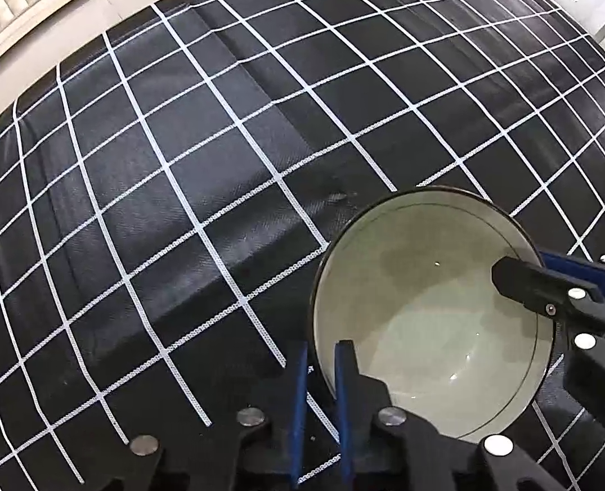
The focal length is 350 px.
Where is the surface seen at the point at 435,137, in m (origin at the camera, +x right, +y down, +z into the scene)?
(0.083, -0.069, 0.199)

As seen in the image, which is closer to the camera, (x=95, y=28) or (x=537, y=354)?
(x=537, y=354)

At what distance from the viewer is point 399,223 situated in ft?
0.46

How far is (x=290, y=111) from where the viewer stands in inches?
7.93

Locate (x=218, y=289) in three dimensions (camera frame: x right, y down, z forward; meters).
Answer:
(-0.043, 0.022, 0.172)

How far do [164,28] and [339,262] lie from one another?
0.798 ft

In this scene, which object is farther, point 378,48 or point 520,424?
point 378,48

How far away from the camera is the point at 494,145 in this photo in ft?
0.66

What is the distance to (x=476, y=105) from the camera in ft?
0.68

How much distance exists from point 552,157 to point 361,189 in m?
0.15

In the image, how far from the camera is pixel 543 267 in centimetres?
12.0

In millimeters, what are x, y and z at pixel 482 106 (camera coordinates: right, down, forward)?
(127, -101, 208)

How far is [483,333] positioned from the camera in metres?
0.14

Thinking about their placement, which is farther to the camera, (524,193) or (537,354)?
(524,193)

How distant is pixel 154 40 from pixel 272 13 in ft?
0.31

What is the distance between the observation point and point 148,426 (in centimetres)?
15.2

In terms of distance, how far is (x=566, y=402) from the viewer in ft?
0.51

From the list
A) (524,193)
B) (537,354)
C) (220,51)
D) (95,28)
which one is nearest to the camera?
(537,354)

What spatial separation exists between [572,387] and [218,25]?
0.30 m

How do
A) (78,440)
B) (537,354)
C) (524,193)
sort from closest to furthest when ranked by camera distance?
(537,354), (78,440), (524,193)

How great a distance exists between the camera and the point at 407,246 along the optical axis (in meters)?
0.15

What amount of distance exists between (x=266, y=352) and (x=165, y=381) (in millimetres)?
56

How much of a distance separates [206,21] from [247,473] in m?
0.29
